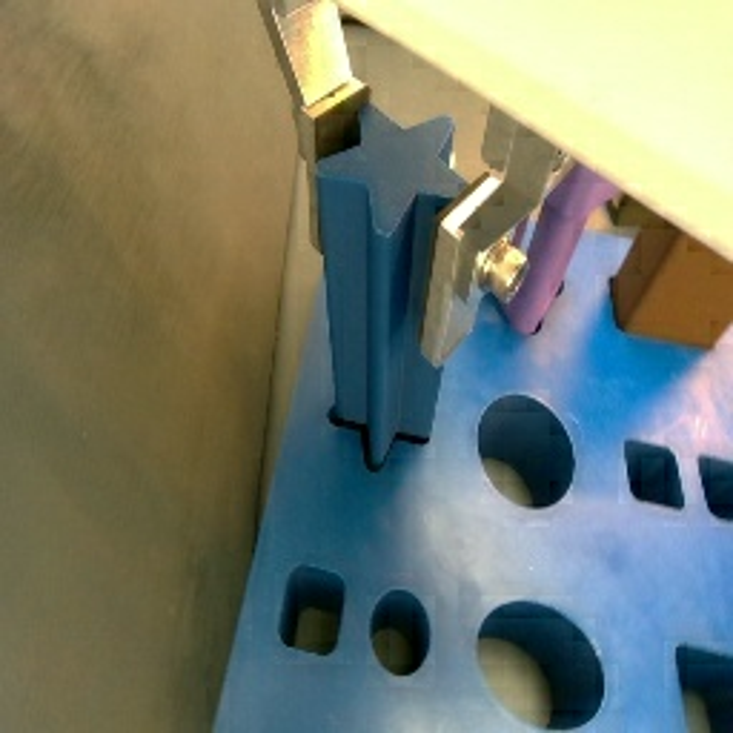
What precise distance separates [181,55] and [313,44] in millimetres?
201

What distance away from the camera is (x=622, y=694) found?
158mm

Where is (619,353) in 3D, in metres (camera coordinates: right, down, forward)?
(0.133, -0.006, 0.225)

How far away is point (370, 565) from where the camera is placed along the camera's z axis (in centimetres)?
17.5

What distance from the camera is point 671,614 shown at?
17.0cm

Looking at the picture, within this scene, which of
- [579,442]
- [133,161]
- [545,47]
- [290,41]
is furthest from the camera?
[133,161]

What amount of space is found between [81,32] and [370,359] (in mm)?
203

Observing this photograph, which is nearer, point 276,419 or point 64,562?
point 64,562

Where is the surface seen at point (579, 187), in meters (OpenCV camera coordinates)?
(0.086, -0.053, 0.172)

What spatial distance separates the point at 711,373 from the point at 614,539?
95 mm

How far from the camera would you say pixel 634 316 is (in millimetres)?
225

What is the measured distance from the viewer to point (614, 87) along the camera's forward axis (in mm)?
65

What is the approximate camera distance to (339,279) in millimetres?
138

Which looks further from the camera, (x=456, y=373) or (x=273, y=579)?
(x=456, y=373)

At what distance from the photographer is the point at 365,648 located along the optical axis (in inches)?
6.36

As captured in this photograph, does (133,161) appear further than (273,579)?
Yes

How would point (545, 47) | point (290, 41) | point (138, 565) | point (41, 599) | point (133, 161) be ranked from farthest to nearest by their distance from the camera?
point (133, 161), point (138, 565), point (41, 599), point (290, 41), point (545, 47)

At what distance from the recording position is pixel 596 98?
6.6 centimetres

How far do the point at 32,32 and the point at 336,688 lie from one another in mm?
247

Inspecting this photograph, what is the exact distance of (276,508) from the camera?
18.5cm

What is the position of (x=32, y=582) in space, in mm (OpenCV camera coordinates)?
(-107, 53, 146)

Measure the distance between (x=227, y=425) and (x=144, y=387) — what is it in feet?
0.15

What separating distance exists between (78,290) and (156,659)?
11.7cm
